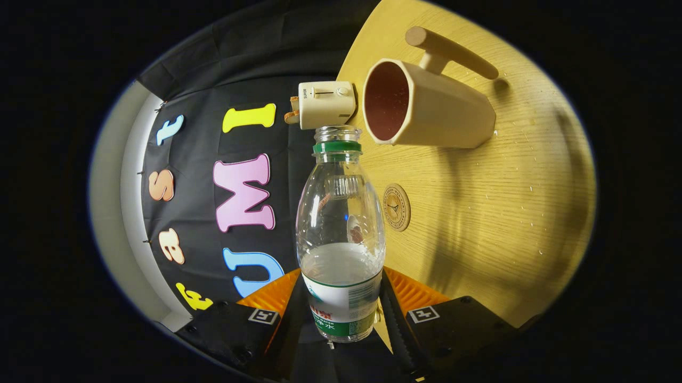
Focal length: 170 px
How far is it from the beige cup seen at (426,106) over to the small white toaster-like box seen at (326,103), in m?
0.38
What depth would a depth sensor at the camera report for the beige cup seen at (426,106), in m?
0.09
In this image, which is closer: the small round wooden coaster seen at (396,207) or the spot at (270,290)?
spot at (270,290)
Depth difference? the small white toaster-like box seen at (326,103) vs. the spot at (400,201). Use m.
0.10
